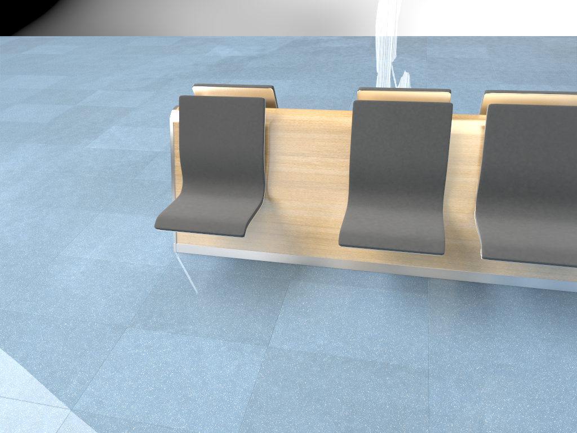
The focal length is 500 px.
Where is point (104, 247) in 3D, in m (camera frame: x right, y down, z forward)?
(-1.15, 0.20, 3.13)

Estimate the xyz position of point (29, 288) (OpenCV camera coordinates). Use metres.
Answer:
(-1.47, 0.41, 2.83)

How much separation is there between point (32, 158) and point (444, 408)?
385 centimetres

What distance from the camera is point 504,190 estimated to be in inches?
98.3

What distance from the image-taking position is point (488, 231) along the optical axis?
93.7 inches

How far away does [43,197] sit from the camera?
12.2 feet

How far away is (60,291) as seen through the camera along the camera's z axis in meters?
2.79

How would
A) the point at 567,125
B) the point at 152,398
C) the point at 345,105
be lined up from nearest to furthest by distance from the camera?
the point at 152,398, the point at 567,125, the point at 345,105

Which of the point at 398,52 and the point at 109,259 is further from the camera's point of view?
the point at 398,52

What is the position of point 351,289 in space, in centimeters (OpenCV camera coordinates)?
(34, 39, 268)

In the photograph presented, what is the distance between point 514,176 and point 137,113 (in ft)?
12.6

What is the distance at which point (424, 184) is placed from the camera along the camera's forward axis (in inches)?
101

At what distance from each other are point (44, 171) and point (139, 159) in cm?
76

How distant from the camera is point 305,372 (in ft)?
7.33

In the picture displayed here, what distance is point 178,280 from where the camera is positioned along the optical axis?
2.82 metres

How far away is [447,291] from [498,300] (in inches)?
9.9

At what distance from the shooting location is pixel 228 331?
247 centimetres

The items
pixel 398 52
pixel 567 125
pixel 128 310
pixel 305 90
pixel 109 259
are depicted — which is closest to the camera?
pixel 567 125

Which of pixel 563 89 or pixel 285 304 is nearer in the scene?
pixel 285 304

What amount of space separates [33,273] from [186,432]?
1.53 metres

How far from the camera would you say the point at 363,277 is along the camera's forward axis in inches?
109

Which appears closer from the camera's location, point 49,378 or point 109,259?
point 49,378

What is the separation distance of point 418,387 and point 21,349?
189cm
